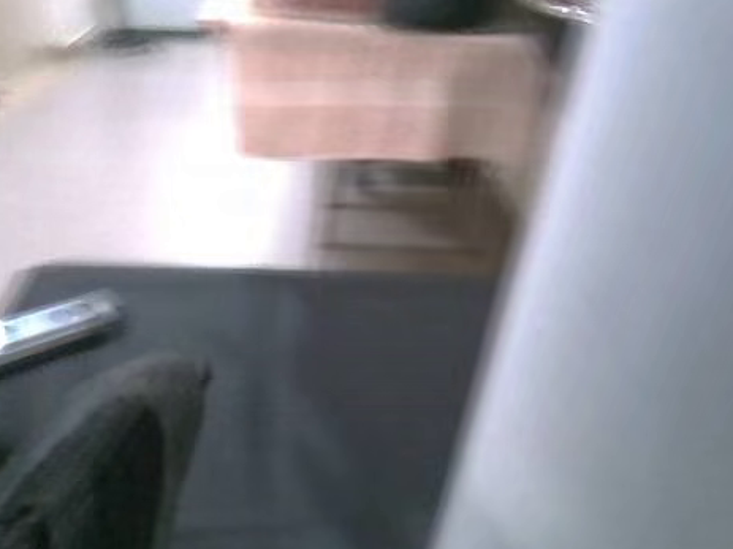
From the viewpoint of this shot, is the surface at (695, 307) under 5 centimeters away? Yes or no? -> no
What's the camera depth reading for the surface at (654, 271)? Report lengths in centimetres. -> 7.3 centimeters.
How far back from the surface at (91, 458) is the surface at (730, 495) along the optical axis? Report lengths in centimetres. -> The gap is 3.2 centimeters.
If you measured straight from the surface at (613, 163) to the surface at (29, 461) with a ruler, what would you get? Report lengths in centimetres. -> I'd say 7.4 centimeters.
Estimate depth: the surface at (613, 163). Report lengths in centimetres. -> About 7.6 centimeters from the camera.
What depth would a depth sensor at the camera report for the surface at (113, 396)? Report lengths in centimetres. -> Roughly 8.1 centimeters.
